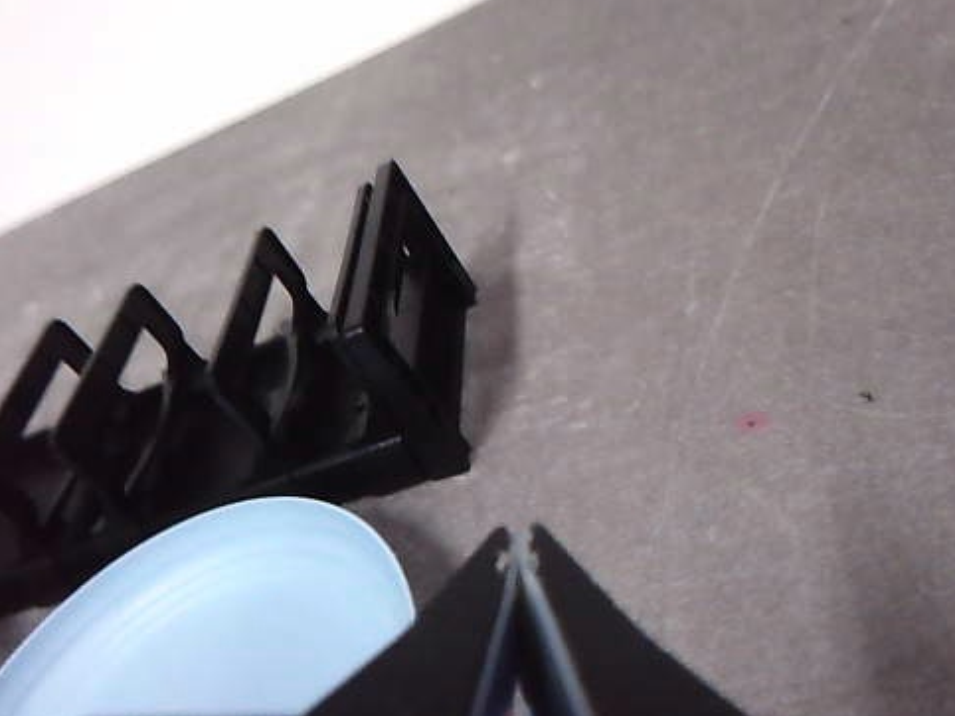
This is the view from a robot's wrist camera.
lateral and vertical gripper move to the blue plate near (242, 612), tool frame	10 cm left, 13 cm down
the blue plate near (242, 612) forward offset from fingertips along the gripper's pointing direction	17 cm
